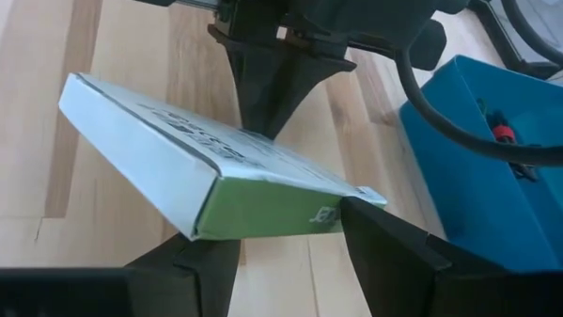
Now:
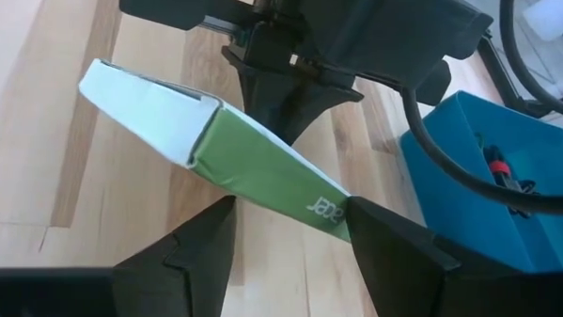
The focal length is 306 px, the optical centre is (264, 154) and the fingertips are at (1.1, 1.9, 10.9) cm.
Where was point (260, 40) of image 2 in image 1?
[244, 13]
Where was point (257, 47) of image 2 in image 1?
[241, 20]
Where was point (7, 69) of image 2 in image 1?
out of view
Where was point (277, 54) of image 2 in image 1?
[263, 26]
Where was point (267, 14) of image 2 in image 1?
out of view
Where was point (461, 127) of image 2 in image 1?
[461, 94]
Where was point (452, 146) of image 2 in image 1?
[453, 113]
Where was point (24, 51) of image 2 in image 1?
[3, 43]
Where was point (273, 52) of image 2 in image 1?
[259, 24]
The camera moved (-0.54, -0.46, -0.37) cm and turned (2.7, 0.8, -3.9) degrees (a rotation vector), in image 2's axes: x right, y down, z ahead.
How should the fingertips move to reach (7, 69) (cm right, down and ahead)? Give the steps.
Match in image 1: out of view, so can't triangulate
Depth by eye ≈ 15.4 cm
Right of the camera ≈ -13.1 cm
Down from the camera ≈ -4.4 cm
Offset = (right, down, depth) - fingertips = (-13.1, -4.4, 15.4) - (1.1, 1.9, 10.9) = (-14.2, -6.3, 4.5) cm
Is that point where the fingertips would close? no
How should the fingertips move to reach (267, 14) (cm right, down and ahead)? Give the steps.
Match in image 1: out of view, so can't triangulate
Depth by eye ≈ 14.2 cm
Right of the camera = (x - centre x) · depth / focal length = (267 - 264) · 14.2 / 306 = 0.1 cm
Down from the camera = (y - centre y) · depth / focal length = (14 - 154) · 14.2 / 306 = -6.5 cm
Offset = (right, down, depth) - fingertips = (0.1, -6.5, 14.2) - (1.1, 1.9, 10.9) = (-1.0, -8.4, 3.3) cm
Is that point where the fingertips would close? no
